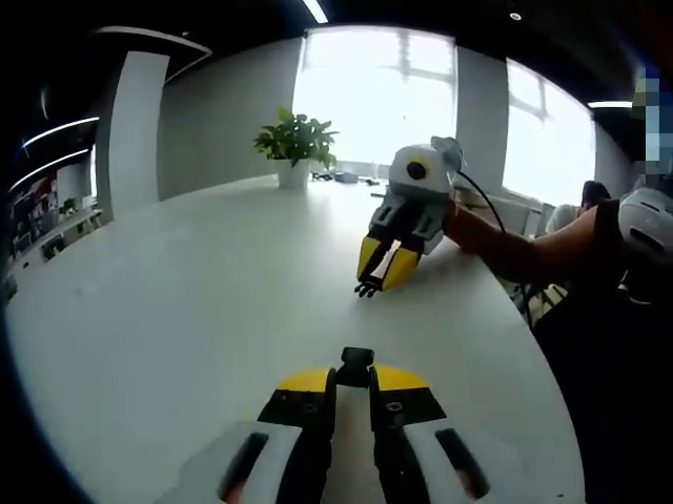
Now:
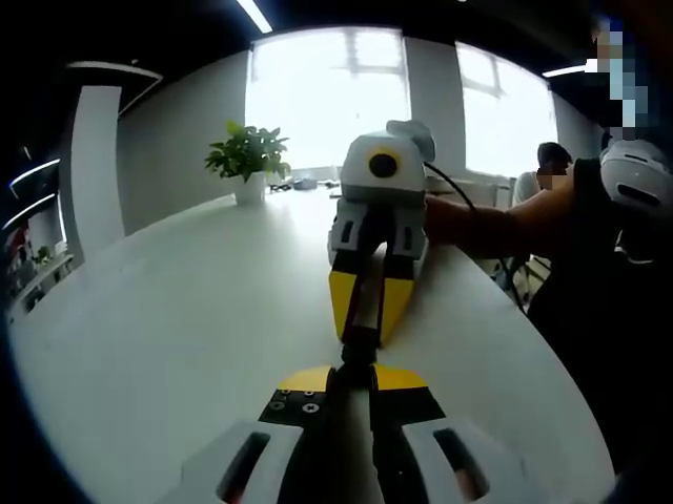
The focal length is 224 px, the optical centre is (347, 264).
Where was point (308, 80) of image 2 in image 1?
[359, 76]
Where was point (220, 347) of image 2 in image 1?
[274, 301]
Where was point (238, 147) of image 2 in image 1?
[287, 133]
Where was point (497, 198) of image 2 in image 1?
[528, 222]
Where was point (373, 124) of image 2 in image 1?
[418, 128]
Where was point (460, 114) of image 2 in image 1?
[503, 132]
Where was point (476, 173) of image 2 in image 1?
[512, 193]
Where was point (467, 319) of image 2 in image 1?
[475, 313]
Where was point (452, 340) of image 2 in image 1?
[460, 325]
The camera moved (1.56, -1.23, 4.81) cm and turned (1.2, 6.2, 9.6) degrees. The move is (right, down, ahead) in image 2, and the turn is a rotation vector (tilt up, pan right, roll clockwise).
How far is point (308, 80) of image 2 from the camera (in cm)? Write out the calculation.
Same point in image 1: (359, 76)
Lens distortion: too large to triangulate
Estimated depth: about 170.2 cm
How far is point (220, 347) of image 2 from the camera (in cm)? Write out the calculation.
Same point in image 1: (274, 301)
Lens distortion: too large to triangulate
Estimated depth: about 14.7 cm
